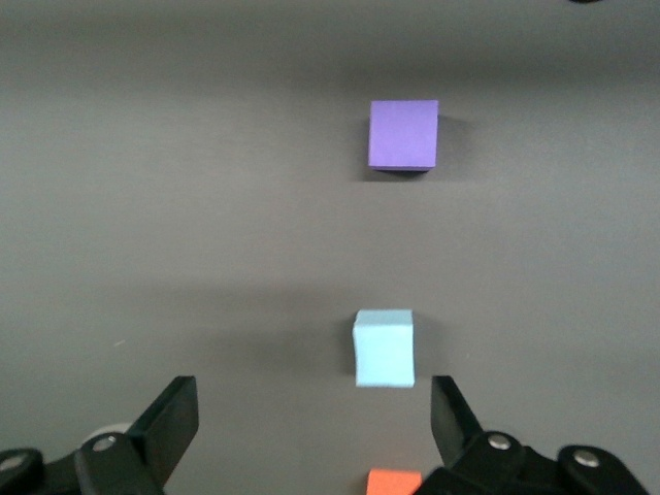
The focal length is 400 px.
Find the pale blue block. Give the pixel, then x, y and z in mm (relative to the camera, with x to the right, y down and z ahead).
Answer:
[386, 349], at (52, 97, 389)

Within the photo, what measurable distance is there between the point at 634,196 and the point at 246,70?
1.392 ft

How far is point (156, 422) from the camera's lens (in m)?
0.120

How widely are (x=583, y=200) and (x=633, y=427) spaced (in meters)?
0.251

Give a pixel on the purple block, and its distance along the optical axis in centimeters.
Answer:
(404, 133), 36.4 centimeters

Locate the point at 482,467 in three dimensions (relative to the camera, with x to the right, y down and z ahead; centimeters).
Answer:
(3.6, 5.2, 9.5)

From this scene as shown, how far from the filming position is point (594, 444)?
1.421 feet

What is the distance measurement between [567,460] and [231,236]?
1.362ft

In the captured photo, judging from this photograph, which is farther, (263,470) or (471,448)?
(263,470)

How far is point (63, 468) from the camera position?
0.105 m

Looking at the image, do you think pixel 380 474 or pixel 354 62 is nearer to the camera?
pixel 354 62

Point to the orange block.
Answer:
(394, 481)

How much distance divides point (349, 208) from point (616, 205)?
0.890ft

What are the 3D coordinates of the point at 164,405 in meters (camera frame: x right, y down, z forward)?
(-0.054, 0.051, 0.128)

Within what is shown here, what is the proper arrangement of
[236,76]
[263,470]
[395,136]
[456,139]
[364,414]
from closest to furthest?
[395,136], [456,139], [236,76], [364,414], [263,470]

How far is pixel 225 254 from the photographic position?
47.0 centimetres

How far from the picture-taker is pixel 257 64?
436mm

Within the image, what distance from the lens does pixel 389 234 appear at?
438 millimetres

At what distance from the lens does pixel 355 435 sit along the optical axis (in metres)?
0.475

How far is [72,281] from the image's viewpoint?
1.663 ft
